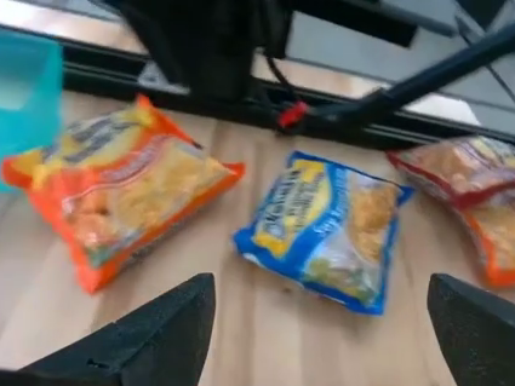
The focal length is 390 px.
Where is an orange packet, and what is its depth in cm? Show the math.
Pixel: (115, 182)
Opposite edges: (81, 121), (168, 233)
Apparent span = sqrt((168 - 81)**2 + (233 - 121)**2) = 142 px
Actual span ~ 10.3 cm
Depth = focal length * actual span / apparent span = 390 * 10.3 / 142 = 28.3 cm
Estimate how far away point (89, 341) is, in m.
0.067
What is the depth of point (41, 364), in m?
0.060
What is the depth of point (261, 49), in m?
0.380
